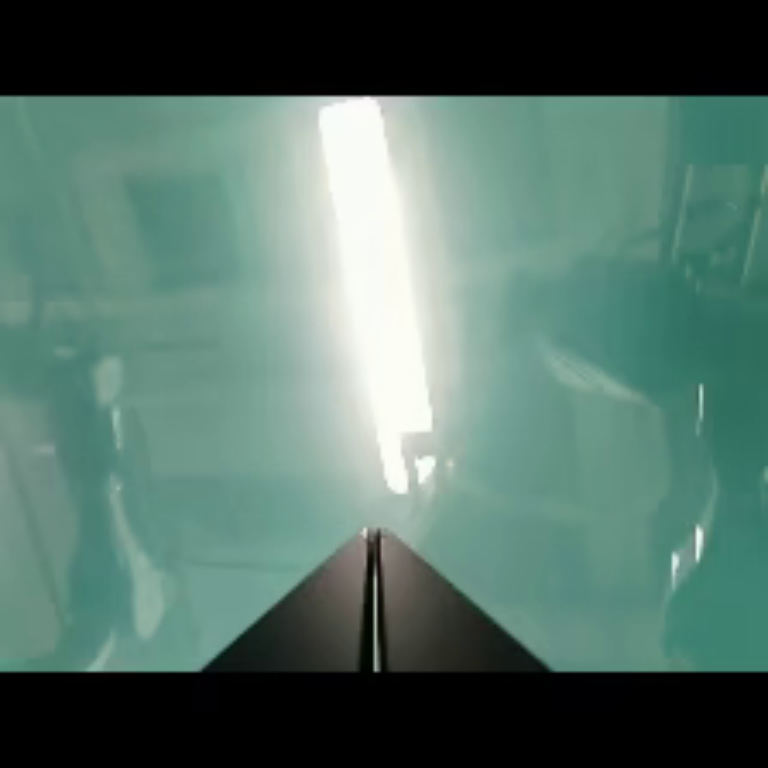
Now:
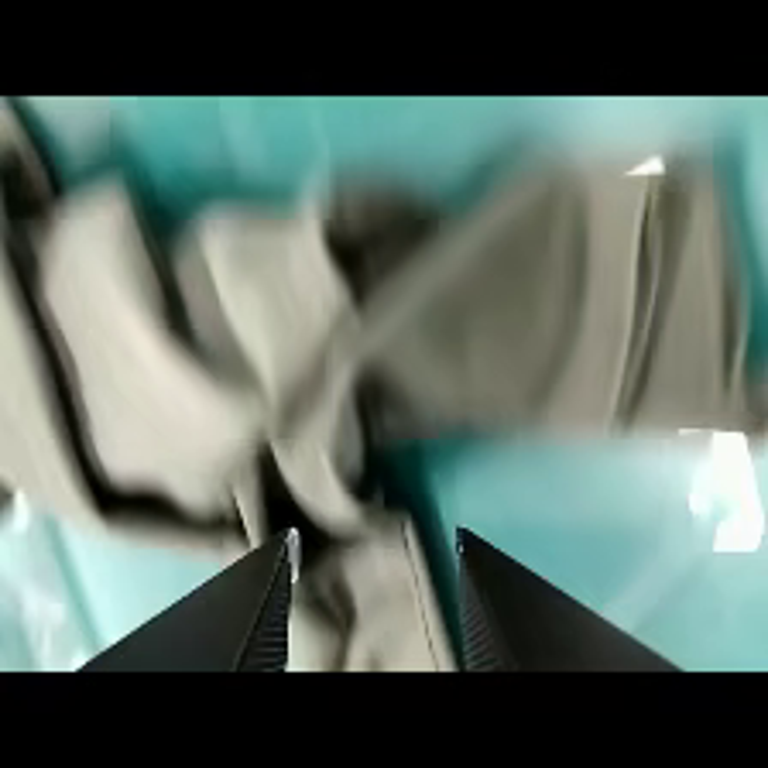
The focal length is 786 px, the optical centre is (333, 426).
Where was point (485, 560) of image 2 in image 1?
on the gripper
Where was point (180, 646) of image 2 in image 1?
on the gripper
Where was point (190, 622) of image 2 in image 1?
on the gripper
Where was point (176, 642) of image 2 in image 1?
on the gripper
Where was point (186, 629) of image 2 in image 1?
on the gripper
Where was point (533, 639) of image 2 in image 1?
on the gripper
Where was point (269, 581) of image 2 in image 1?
on the gripper
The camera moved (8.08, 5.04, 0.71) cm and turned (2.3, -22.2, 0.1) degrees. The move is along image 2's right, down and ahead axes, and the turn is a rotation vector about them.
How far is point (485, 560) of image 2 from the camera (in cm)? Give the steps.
Match in image 1: it moves with the camera, so can't triangulate
Estimated depth ≈ 14.5 cm
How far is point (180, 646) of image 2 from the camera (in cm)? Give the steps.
Match in image 1: it moves with the camera, so can't triangulate
Estimated depth ≈ 11.2 cm
